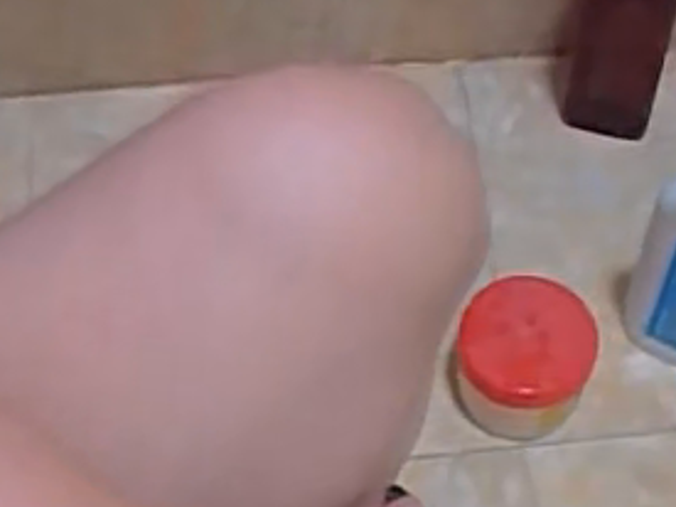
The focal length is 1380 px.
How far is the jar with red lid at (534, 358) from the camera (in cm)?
72.9
